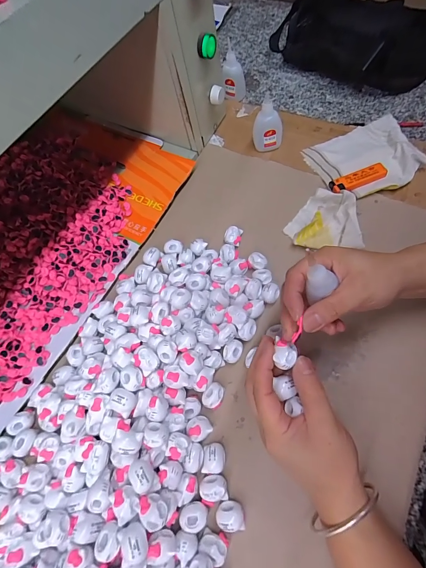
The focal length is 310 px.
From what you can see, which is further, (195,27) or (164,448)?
(195,27)

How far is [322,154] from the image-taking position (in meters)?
0.47

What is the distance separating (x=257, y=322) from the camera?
15.08 inches

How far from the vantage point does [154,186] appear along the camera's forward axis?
1.538ft

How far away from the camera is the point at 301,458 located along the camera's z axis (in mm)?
250

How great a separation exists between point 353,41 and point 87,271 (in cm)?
57.8

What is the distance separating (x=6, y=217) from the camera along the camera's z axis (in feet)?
1.50

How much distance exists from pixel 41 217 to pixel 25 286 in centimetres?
9.9

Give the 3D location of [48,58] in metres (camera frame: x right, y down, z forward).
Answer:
(-0.127, -0.176, 0.235)

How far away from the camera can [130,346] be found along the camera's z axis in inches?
14.09

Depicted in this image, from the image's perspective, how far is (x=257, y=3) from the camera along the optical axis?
0.67 m

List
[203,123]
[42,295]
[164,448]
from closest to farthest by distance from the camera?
[164,448] < [42,295] < [203,123]

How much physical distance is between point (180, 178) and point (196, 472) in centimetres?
37.4

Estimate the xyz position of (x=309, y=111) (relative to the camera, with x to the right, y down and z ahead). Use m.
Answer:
(0.171, -0.306, 0.522)

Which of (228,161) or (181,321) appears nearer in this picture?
(181,321)

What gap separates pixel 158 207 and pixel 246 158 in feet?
0.55

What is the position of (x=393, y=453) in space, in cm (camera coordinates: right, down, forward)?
(18.2, 16.9, 32.2)

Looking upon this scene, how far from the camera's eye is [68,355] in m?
0.39

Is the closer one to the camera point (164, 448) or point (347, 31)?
point (164, 448)

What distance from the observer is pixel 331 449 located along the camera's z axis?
0.25 m

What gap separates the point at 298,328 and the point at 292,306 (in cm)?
2.0

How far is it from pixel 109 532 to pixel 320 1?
32.24 inches

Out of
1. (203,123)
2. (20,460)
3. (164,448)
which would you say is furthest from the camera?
(203,123)
